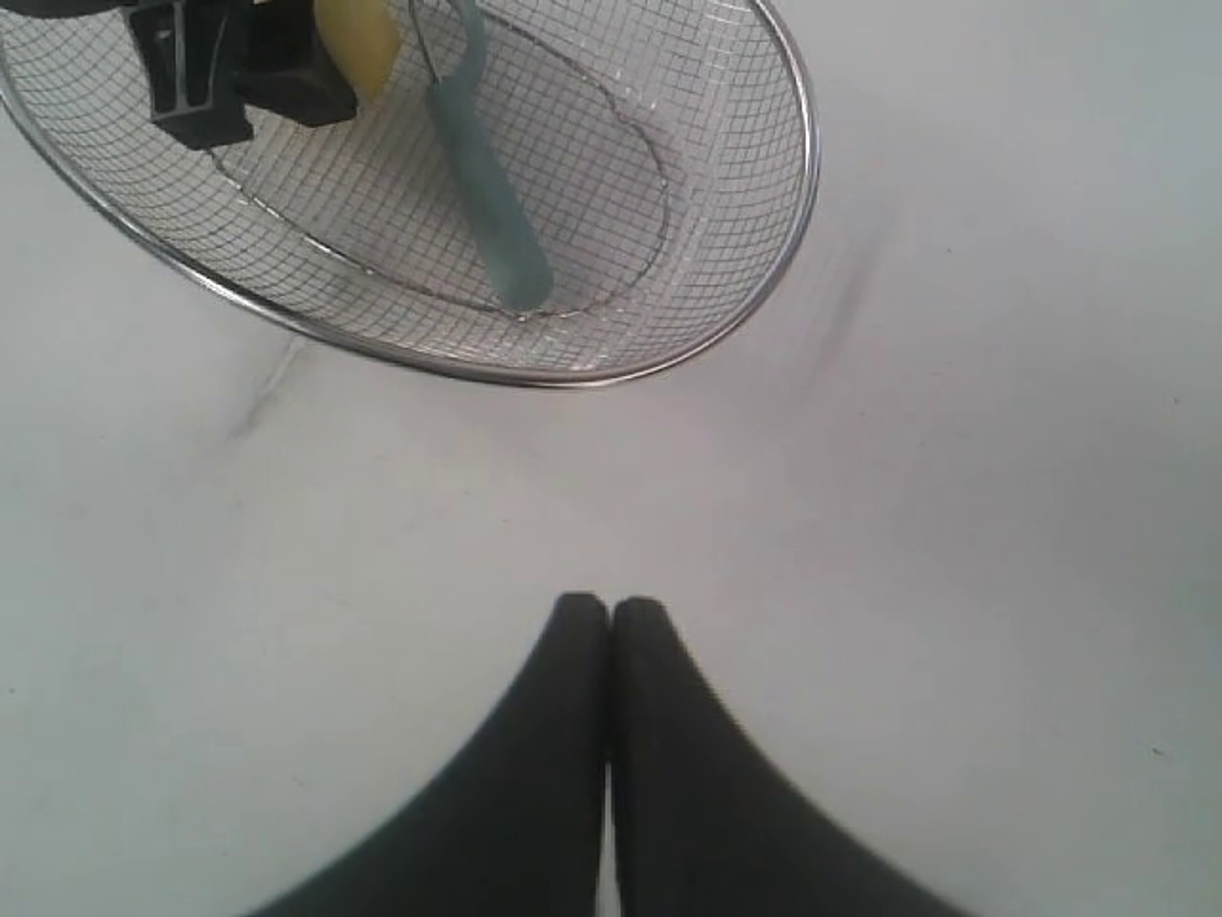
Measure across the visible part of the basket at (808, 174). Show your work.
Physical span ≈ 25.6 cm
Opposite edges: (81, 194), (816, 194)
Span in pixels = 816 - 81 = 735 px
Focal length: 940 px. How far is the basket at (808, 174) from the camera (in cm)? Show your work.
Depth = focal length × physical span / span in pixels = 940 × 25.6 / 735 = 32.7 cm
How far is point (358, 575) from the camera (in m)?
0.360
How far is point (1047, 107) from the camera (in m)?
0.437
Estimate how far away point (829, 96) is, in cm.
42.8
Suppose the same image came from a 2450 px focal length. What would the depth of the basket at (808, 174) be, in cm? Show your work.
Depth = focal length × physical span / span in pixels = 2450 × 25.6 / 735 = 85.3 cm
